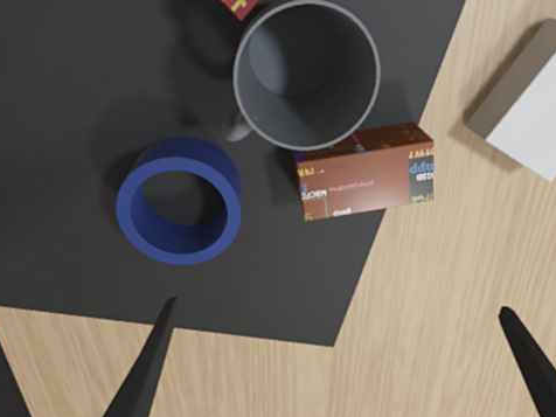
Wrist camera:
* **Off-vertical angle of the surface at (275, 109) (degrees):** 6°
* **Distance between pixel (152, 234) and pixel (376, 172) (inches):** 8 inches
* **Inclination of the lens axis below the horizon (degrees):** 62°
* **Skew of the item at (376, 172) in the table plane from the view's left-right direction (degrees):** 9°
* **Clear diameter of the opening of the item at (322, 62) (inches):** 3 inches
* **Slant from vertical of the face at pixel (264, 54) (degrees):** 90°
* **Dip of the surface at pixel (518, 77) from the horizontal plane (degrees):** 90°
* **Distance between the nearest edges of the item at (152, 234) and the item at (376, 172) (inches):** 2 inches
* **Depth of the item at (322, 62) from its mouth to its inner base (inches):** 4 inches
